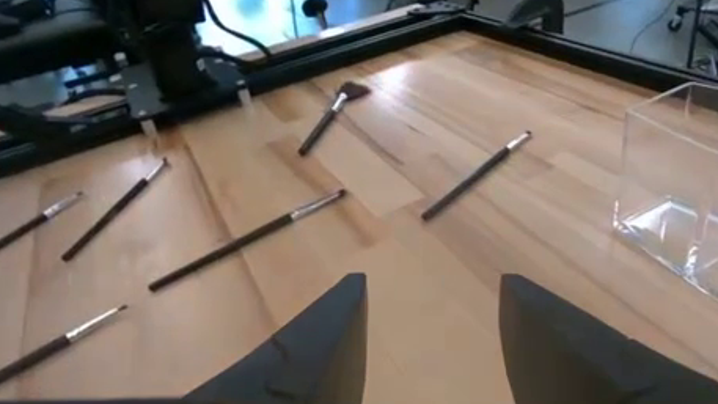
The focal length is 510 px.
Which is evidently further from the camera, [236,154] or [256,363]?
[236,154]

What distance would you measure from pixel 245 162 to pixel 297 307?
20.2 cm

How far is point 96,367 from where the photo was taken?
0.292 meters

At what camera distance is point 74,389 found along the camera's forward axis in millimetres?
281

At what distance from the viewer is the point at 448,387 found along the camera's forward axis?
0.784 feet

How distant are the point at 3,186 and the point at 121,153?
0.110 meters

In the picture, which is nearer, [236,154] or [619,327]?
[619,327]

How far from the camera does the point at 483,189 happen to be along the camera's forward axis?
0.369 metres

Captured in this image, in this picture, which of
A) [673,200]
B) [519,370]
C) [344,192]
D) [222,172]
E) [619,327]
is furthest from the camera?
[222,172]

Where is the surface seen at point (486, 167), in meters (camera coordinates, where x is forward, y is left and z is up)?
(0.388, -0.098, 0.026)

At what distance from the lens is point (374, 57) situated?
0.643m

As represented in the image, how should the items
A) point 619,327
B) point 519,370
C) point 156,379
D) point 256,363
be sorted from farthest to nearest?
point 156,379, point 619,327, point 519,370, point 256,363

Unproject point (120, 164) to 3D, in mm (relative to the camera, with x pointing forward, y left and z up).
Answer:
(507, 229, 36)

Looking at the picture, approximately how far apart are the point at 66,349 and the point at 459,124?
1.112 feet

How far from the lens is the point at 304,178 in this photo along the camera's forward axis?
0.426m

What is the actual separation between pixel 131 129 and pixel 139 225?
19.4 cm

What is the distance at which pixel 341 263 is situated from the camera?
1.074 ft

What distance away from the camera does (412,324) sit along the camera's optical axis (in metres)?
0.275

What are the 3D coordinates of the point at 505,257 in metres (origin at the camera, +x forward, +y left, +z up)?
(0.306, -0.089, -0.034)

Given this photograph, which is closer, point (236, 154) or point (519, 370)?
point (519, 370)

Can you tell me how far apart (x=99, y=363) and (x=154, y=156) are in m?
0.259

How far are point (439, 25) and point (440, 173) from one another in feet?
1.141

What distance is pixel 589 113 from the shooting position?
1.428 ft
